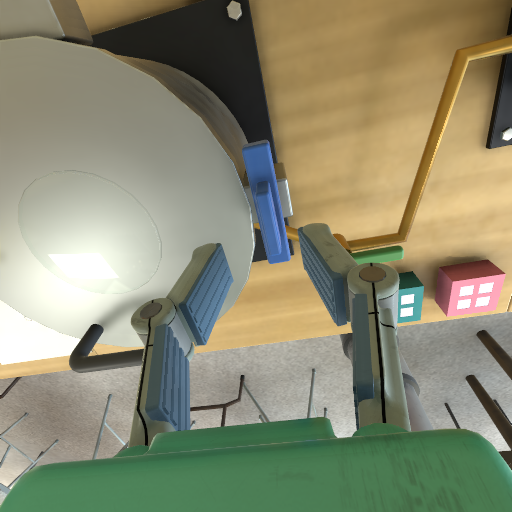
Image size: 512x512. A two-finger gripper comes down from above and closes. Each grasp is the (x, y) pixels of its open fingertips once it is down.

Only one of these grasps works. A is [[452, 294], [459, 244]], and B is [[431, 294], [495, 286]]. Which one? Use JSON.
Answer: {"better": "B", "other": "finger_hits_object"}

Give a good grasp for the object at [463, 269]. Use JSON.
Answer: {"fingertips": [[437, 308], [451, 264]]}

